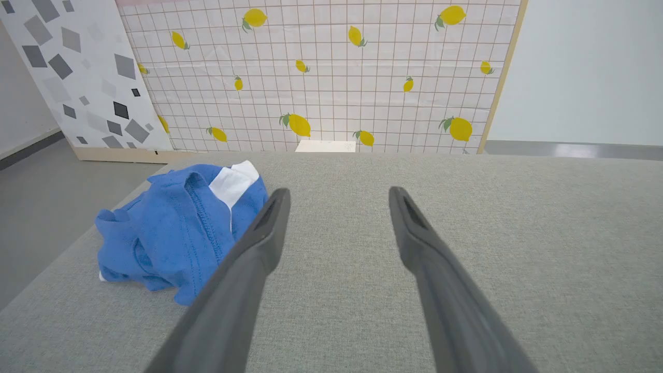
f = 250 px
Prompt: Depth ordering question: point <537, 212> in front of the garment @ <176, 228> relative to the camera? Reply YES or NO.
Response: NO

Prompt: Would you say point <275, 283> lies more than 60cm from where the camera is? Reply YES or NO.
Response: NO

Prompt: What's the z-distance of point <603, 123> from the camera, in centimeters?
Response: Approximately 99.2cm

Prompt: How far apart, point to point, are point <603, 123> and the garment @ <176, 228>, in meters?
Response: Approximately 1.509m

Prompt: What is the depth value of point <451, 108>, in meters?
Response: Approximately 0.861m

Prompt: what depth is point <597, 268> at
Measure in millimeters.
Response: Approximately 234mm

